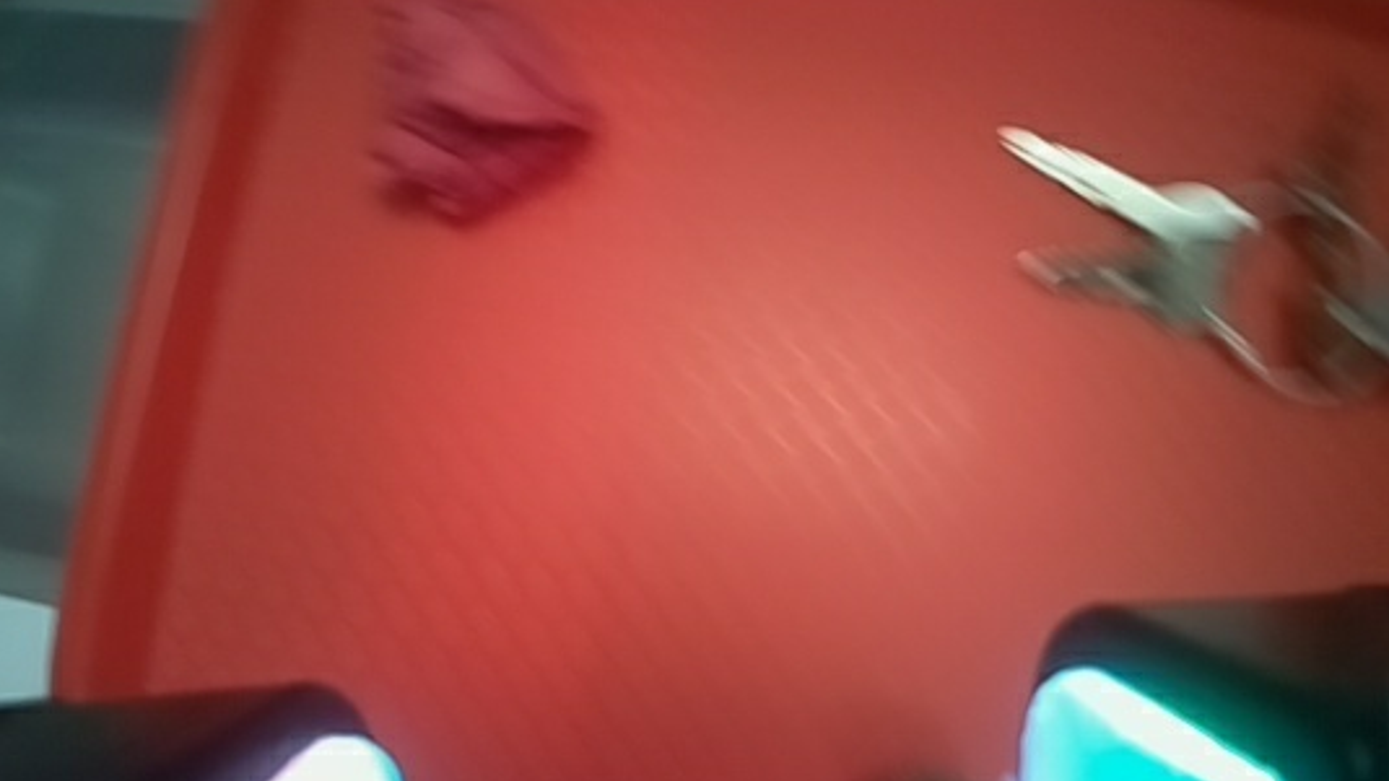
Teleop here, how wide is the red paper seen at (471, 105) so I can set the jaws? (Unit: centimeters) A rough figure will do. 5
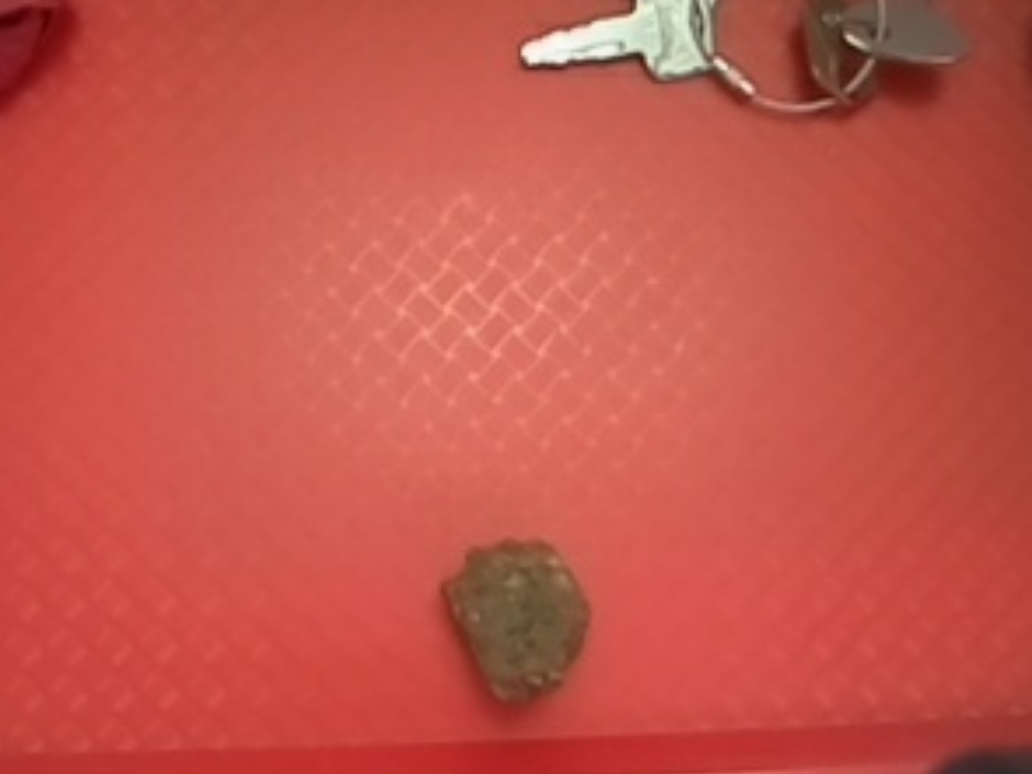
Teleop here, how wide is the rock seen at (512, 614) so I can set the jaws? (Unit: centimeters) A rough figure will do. 3
